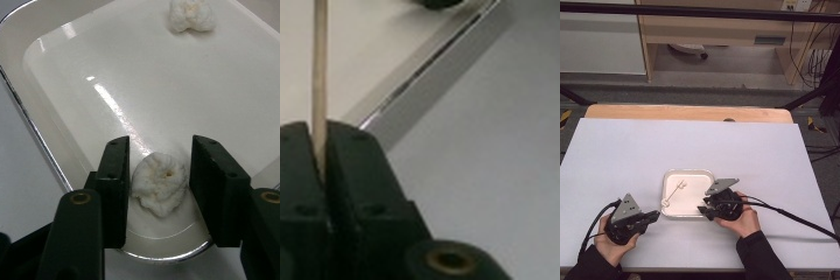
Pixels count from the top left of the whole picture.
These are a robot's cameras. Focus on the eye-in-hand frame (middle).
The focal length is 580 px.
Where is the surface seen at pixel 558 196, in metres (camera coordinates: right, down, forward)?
(0.038, 0.017, 0.185)

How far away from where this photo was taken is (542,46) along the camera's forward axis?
22.7cm

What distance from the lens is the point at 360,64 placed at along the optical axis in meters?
0.193

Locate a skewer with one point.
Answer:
[321,19]

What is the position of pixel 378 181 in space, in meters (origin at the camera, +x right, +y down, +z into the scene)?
(-0.006, 0.006, 0.085)

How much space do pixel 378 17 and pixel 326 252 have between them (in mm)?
147

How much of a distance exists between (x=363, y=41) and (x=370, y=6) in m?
0.019

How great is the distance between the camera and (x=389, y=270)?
0.245 ft

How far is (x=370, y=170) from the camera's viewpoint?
8.7 centimetres

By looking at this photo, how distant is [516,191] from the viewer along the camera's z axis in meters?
0.182

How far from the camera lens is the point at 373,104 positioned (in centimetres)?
18.4

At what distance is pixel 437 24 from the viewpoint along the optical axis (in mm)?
215

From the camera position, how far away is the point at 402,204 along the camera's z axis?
0.261ft

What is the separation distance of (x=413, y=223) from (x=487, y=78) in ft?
0.450
